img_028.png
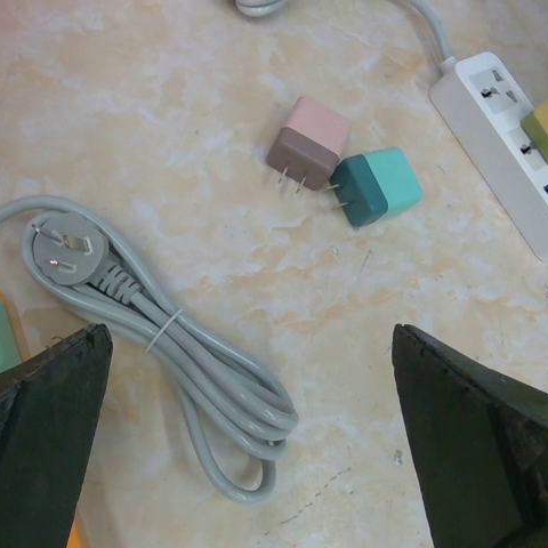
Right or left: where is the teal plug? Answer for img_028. right
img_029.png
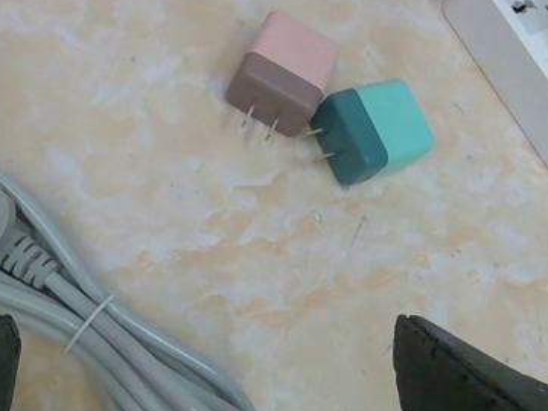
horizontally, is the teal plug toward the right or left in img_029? right
